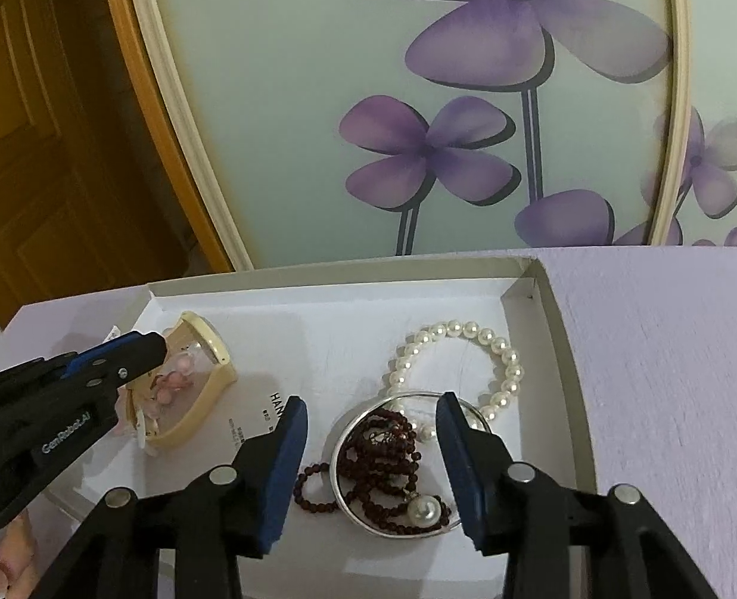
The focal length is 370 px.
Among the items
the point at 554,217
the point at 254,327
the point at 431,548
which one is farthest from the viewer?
the point at 554,217

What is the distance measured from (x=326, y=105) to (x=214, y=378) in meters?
0.457

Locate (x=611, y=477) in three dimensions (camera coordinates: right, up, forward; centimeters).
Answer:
(10.7, -7.7, 12.1)

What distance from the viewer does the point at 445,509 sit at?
12.8 centimetres

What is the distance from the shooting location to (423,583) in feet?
0.358

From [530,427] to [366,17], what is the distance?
1.694 feet

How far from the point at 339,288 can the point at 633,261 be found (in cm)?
21.2

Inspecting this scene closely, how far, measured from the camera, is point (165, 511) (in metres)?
0.062

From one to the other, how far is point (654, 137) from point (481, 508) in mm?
656

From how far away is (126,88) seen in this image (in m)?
1.369

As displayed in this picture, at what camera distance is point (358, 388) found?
0.187 m

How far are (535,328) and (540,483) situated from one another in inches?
5.11

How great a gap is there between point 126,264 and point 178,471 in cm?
162.7

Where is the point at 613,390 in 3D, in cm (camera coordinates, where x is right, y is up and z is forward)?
(12.4, -4.5, 15.2)

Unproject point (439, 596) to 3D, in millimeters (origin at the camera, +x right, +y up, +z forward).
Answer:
(27, -112, 103)

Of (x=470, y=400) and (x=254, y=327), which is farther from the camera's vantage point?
(x=254, y=327)

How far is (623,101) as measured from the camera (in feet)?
1.324

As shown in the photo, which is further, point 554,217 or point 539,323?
point 554,217

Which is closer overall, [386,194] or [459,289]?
[459,289]

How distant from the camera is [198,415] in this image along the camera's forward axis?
0.178 metres

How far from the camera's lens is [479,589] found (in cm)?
10.2

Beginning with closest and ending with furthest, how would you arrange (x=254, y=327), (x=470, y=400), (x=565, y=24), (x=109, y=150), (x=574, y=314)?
(x=470, y=400)
(x=574, y=314)
(x=254, y=327)
(x=565, y=24)
(x=109, y=150)

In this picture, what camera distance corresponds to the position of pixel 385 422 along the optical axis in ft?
0.520
